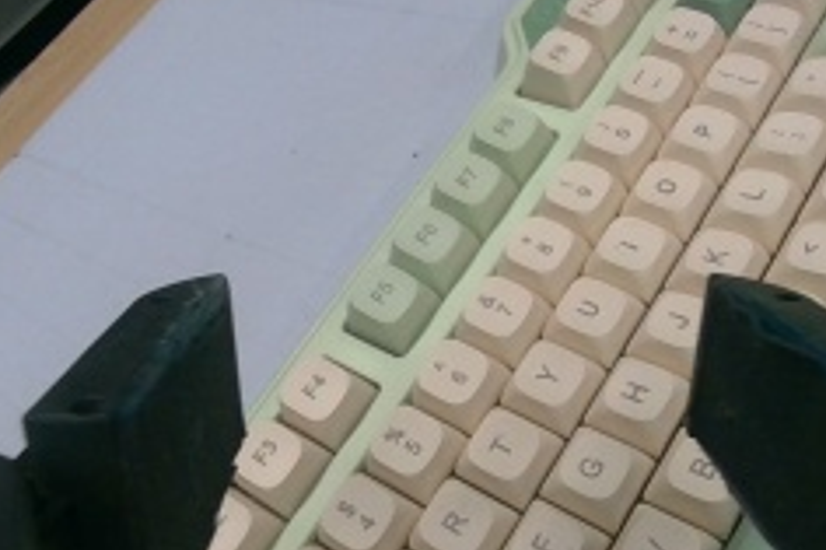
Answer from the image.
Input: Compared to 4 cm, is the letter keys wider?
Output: No
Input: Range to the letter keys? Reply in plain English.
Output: The distance between the camera and the letter keys comes out to 16 cm.
